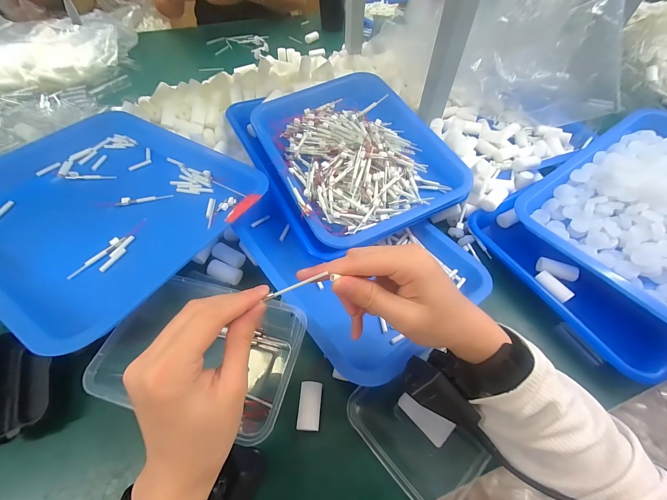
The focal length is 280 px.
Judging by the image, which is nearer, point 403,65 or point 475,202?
point 475,202

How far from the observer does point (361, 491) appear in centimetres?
24.8

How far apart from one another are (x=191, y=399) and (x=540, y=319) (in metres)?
0.367

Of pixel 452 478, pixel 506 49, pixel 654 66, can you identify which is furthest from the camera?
pixel 654 66

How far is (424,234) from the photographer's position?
15.04 inches

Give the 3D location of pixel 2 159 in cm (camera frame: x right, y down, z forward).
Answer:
(-43.2, -11.9, 37.2)

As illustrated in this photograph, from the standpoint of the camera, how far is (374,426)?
0.893 ft

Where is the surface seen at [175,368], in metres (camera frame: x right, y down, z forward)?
(-0.082, 0.062, 0.149)

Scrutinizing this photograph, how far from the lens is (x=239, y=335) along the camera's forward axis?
18.8 cm

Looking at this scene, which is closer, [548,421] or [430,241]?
[548,421]

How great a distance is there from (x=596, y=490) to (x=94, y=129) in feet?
2.268

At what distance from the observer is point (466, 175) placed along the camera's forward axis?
0.369 meters

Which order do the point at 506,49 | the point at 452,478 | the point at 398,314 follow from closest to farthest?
the point at 398,314, the point at 452,478, the point at 506,49

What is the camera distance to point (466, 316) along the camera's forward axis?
20.4cm

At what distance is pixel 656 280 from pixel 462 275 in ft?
0.676

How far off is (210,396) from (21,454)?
0.260 metres

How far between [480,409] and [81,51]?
3.329 feet

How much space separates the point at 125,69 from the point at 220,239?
2.050ft

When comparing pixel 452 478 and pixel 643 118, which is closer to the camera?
pixel 452 478

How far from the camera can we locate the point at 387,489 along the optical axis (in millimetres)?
247

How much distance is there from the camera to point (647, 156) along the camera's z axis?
15.18 inches

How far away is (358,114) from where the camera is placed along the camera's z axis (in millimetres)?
405

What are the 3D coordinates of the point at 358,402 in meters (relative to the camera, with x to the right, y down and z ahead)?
(0.025, 0.152, 0.282)
